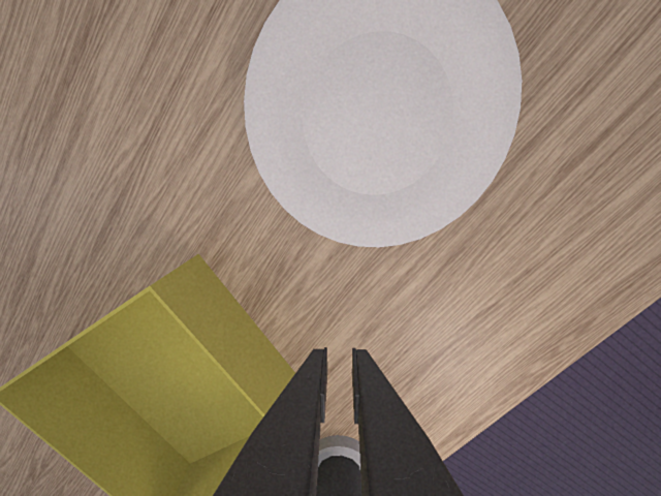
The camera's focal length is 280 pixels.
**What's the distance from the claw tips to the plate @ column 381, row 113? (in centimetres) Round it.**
About 24 centimeters straight-line.

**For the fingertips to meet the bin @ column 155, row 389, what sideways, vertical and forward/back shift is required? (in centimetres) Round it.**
26 centimeters to the left, 23 centimeters down and 19 centimeters forward in the gripper frame.

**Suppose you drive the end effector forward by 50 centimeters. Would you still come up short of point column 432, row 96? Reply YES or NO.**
NO

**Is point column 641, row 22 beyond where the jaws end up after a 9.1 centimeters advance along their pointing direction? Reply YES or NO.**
YES

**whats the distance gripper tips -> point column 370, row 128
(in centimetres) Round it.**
Approximately 23 centimeters.

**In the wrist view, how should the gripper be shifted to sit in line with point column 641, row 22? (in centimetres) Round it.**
26 centimeters to the right and 20 centimeters up should do it.

